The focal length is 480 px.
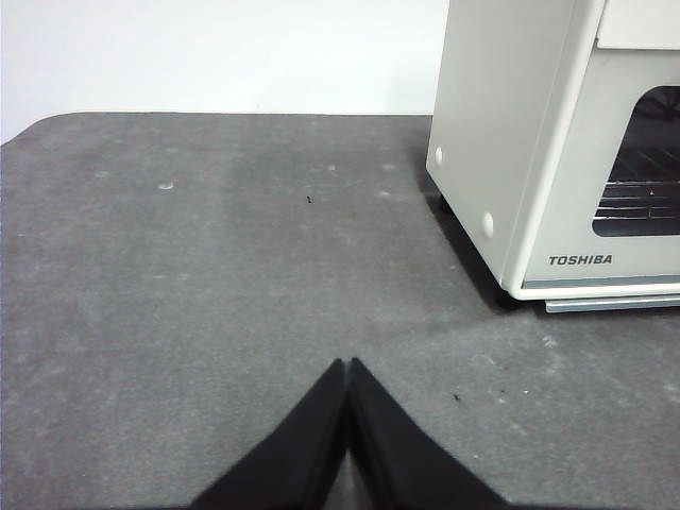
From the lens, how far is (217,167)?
52.5cm

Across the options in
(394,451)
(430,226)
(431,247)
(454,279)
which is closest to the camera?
(394,451)

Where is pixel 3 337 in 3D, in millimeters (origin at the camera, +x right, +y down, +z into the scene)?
(-211, 50, 296)

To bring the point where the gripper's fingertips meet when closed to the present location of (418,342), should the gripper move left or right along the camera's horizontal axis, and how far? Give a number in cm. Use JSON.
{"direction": "right", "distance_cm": 4.4}

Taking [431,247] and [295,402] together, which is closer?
[295,402]

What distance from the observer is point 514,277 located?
0.298m

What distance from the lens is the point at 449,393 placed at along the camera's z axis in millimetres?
274

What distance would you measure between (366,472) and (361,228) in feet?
1.097

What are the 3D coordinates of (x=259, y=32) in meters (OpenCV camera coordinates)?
(-0.115, -0.290, 0.630)

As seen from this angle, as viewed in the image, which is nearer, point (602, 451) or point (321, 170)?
point (602, 451)

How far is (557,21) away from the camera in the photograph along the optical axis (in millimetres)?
237

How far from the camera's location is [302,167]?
1.755 feet

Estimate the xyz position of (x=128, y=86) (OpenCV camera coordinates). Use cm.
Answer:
(-29.5, -22.7, 65.0)

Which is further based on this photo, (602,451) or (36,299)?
(36,299)

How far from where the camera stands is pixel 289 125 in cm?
64.9

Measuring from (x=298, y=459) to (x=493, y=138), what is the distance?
10.98 inches

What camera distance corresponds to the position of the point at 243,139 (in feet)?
1.963

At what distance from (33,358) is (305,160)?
1.127ft

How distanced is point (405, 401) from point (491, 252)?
0.119 m

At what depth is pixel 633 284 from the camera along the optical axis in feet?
1.028

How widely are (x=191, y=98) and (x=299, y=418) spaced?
66.0 centimetres

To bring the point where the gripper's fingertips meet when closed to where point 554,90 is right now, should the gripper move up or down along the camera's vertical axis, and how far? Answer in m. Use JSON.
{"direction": "up", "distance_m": 0.113}

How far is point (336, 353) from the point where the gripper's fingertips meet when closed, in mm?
175

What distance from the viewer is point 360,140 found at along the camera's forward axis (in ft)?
2.018

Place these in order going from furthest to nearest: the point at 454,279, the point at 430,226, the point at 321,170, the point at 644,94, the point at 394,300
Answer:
the point at 321,170, the point at 430,226, the point at 454,279, the point at 394,300, the point at 644,94

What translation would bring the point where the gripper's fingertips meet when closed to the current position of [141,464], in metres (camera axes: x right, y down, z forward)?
(-0.098, 0.069, 0.106)

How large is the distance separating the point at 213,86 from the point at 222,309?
1.442 ft
